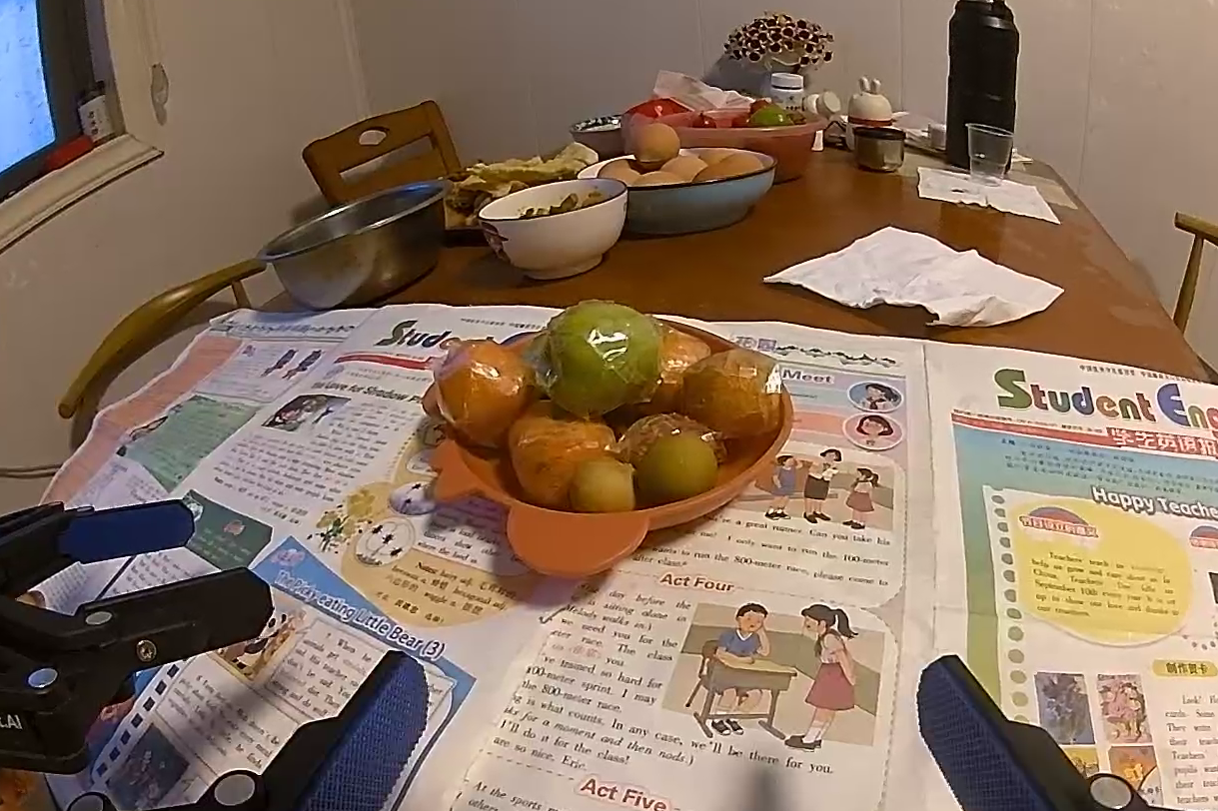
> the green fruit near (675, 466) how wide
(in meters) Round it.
0.03 meters
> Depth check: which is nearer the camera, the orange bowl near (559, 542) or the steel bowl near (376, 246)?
The orange bowl
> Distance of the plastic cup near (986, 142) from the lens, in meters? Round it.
0.60 meters
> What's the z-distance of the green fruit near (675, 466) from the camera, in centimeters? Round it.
20 centimeters
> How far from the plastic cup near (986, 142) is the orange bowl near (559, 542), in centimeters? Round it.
75 centimeters
